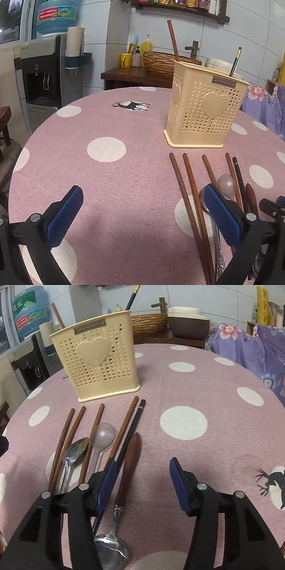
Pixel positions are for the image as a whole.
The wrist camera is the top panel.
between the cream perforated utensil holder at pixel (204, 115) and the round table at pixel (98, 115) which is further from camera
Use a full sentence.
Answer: Depth comparison of the cream perforated utensil holder at pixel (204, 115) and the round table at pixel (98, 115): the farther is the round table.
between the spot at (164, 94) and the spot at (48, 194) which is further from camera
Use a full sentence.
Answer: Depth comparison of the spot at (164, 94) and the spot at (48, 194): the farther is the spot at (164, 94).
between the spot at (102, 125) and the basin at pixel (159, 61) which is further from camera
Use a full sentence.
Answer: Depth comparison of the spot at (102, 125) and the basin at pixel (159, 61): the farther is the basin at pixel (159, 61).
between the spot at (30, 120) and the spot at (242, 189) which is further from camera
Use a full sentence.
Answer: Depth comparison of the spot at (30, 120) and the spot at (242, 189): the farther is the spot at (30, 120).
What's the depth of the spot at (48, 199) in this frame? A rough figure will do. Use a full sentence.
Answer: The picture puts the spot at (48, 199) at a depth of 7 in.
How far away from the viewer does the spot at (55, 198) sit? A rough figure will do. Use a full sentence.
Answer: The estimated depth of the spot at (55, 198) from the camera is 7 in.
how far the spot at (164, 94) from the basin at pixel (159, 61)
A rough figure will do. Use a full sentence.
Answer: Between the spot at (164, 94) and the basin at pixel (159, 61), the distance is 13 in.
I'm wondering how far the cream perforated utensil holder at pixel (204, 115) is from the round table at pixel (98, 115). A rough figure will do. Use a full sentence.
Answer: The actual distance between the round table at pixel (98, 115) and the cream perforated utensil holder at pixel (204, 115) is close to 10 in.
